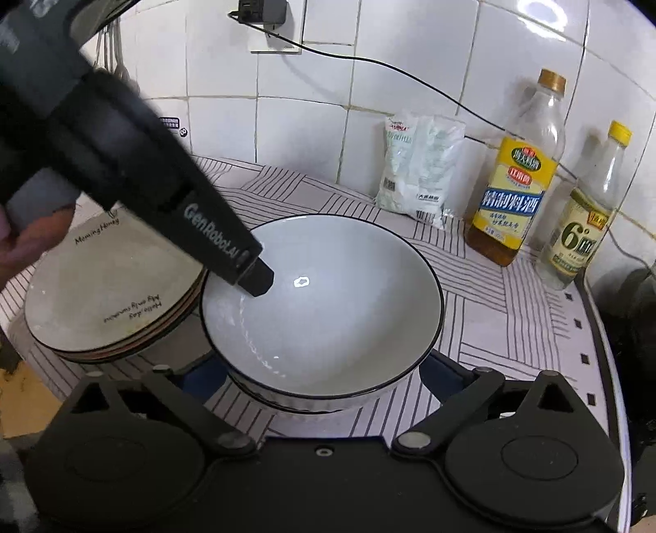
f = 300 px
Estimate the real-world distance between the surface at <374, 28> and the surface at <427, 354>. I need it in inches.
15.8 inches
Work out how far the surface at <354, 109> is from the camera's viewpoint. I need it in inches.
15.1 inches
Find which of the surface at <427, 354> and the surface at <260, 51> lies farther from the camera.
the surface at <260, 51>
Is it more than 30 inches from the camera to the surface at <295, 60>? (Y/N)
N
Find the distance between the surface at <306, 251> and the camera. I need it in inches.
7.1 inches
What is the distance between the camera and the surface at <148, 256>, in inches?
11.0 inches
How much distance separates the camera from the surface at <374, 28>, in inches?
11.5 inches
